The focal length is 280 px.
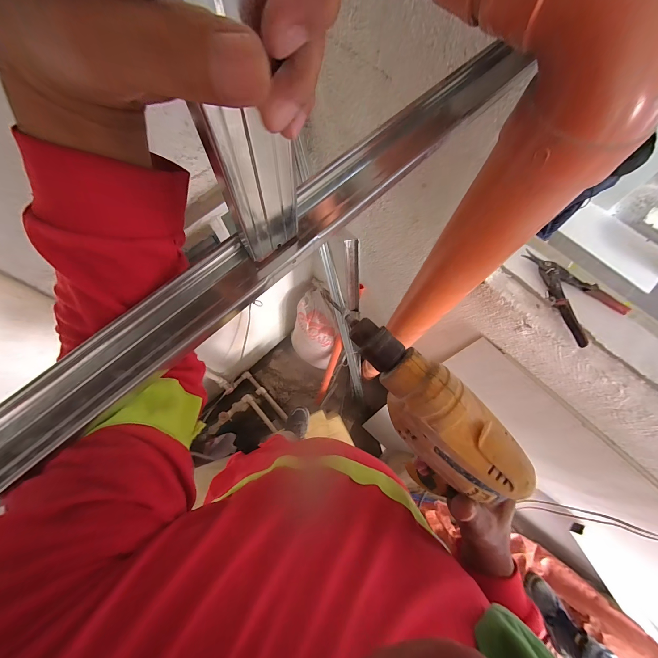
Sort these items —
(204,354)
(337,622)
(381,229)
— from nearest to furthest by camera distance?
(337,622), (381,229), (204,354)

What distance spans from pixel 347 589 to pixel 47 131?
0.301 m

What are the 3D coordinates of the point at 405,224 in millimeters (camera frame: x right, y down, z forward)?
(188, -257, 686)

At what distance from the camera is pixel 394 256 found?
85.9 centimetres

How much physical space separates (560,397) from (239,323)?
4.053ft

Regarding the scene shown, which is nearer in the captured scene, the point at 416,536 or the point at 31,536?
the point at 31,536

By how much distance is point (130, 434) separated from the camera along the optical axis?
0.590 ft

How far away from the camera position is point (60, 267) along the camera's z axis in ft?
0.552

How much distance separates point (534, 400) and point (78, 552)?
94.7 cm

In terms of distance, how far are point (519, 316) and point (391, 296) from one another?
43.4cm

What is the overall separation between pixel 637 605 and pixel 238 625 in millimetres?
1696

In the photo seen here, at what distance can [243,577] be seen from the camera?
6.01 inches

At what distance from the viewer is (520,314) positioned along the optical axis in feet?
2.052

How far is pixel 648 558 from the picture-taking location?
845 millimetres

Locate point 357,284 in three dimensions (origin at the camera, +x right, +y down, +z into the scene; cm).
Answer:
(10.8, -16.7, 106.2)

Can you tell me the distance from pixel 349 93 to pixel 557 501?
57.46 inches

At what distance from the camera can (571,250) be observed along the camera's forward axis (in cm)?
215.9

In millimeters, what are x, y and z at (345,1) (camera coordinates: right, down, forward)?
(27, -533, 455)

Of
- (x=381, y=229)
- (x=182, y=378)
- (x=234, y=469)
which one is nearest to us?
(x=182, y=378)

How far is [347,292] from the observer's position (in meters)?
1.088

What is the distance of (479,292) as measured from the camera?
680 mm

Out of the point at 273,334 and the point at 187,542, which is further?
the point at 273,334

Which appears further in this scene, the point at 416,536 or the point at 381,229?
the point at 381,229
